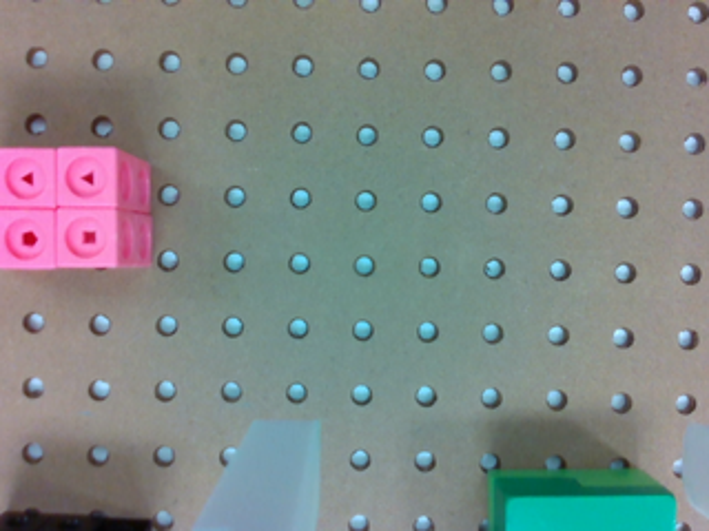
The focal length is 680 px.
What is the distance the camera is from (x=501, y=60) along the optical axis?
0.26 metres

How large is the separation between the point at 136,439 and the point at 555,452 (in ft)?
0.54

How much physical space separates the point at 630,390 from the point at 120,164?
0.681 ft

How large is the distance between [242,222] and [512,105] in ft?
0.38

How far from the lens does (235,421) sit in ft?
0.87

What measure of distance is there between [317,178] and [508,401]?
11.5cm

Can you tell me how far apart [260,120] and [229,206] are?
0.04m

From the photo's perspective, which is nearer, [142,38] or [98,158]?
[98,158]

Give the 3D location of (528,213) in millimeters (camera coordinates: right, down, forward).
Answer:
(67, -20, 265)

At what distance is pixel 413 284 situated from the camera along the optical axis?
0.27m

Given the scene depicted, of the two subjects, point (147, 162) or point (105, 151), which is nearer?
point (105, 151)

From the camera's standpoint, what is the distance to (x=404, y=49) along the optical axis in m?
0.26

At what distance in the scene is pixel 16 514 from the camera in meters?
0.26

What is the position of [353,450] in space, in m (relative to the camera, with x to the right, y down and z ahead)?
(-0.001, 0.073, 0.266)

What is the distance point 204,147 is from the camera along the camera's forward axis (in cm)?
26.4

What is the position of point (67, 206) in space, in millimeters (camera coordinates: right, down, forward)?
(-96, -19, 228)

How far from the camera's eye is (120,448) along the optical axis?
26.6cm

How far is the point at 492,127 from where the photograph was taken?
265 millimetres

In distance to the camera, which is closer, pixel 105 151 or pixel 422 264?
pixel 105 151

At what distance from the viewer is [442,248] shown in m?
0.27

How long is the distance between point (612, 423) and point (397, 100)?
0.497 feet
